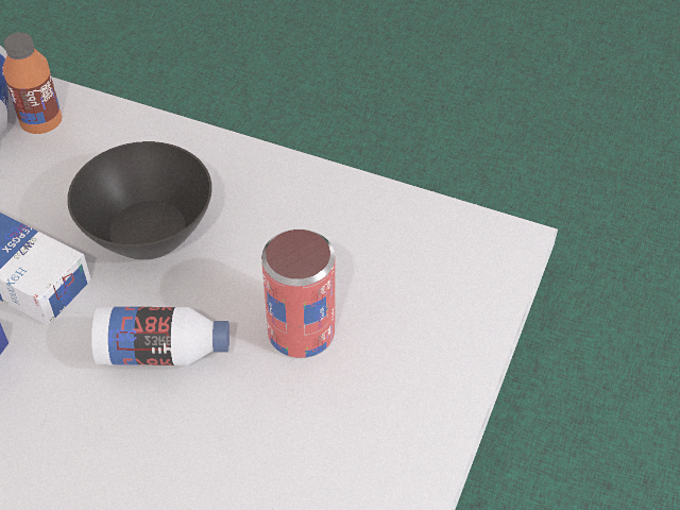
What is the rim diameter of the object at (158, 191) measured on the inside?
Around 141 mm
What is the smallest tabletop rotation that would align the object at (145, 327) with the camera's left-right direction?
Around 0 degrees
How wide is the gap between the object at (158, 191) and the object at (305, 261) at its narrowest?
Around 106 mm
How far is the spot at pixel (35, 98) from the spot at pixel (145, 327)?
Around 353 mm
